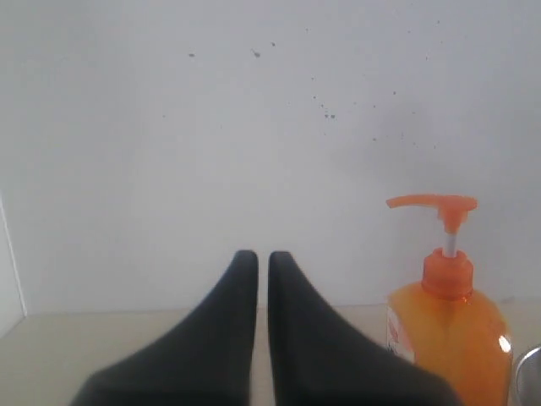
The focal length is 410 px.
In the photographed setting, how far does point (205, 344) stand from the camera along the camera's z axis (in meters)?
0.067

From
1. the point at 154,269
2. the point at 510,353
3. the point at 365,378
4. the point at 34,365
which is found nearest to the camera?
the point at 365,378

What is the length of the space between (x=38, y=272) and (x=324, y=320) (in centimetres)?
70.5

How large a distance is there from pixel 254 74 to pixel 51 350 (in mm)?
485

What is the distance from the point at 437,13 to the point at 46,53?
527 millimetres

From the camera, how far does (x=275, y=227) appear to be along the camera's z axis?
25.40 inches

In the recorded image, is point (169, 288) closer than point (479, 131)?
No

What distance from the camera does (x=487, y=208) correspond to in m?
0.636

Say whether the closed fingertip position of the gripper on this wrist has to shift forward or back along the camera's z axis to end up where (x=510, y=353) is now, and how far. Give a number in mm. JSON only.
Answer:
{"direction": "forward", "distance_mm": 176}

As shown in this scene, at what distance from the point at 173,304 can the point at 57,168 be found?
0.276 m

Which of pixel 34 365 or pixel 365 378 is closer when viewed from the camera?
pixel 365 378

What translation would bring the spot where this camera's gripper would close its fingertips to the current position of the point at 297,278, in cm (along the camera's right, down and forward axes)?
(0.5, -1.0, -2.4)

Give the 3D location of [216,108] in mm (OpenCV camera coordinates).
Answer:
(-74, -107, 594)

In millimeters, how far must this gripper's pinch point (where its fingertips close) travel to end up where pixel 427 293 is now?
232

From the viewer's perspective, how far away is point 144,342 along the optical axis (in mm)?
600

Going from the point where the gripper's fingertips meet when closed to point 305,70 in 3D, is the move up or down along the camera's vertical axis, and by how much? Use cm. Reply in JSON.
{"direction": "up", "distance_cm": 18.9}

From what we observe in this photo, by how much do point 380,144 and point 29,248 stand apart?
0.559 metres

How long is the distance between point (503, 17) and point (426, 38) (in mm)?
101

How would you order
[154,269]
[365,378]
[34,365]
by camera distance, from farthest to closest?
[154,269] > [34,365] > [365,378]

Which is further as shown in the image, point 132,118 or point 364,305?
point 364,305

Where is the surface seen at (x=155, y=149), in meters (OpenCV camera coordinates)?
(-0.166, -0.051, 0.609)

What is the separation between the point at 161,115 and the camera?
1.953 feet

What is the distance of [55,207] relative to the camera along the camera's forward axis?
24.91 inches

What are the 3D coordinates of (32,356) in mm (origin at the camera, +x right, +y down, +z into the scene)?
(-330, 241, 587)

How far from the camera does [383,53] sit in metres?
0.570

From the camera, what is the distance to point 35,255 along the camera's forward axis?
655mm

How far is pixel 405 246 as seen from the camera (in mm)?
656
